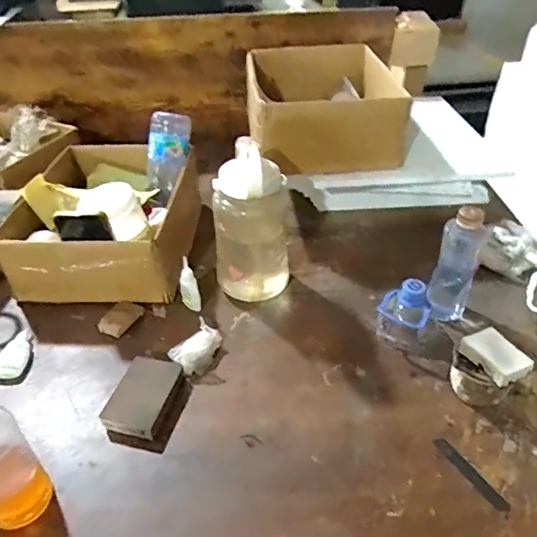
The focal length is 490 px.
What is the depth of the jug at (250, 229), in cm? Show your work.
Endpoints: (250, 137), (250, 302)
Real span ≈ 24.3 cm
Apparent span = 302 - 137 = 165 px
Distance = focal length * real span / apparent span = 490 * 24.3 / 165 = 72.2 cm
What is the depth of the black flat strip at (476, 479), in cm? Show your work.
Endpoints: (436, 439), (508, 512)
Real span ≈ 11.6 cm
Apparent span = sqrt((508 - 436)^2 + (512 - 439)^2) = 103 px
Distance = focal length * real span / apparent span = 490 * 11.6 / 103 = 55.2 cm
